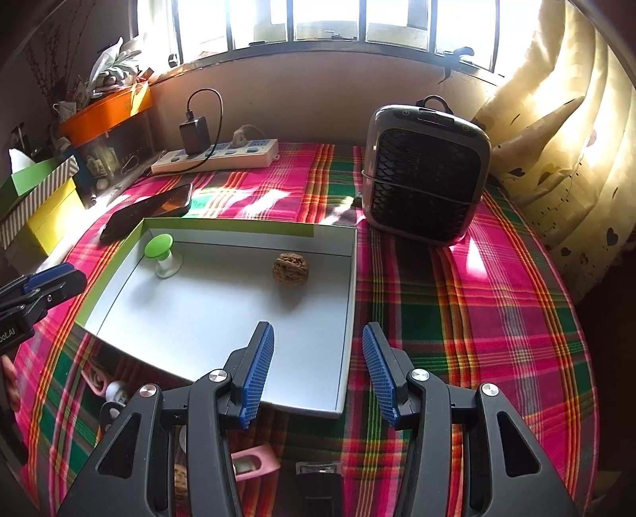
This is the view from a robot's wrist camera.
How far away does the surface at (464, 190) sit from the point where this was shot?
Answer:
roughly 7 inches
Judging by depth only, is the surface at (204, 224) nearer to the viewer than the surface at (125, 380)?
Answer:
no
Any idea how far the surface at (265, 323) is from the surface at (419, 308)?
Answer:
roughly 5 inches
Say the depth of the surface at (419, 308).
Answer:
roughly 8 inches
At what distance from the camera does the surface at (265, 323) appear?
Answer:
roughly 4 inches
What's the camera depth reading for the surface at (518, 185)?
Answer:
roughly 14 inches
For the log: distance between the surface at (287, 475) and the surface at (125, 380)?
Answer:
roughly 6 inches
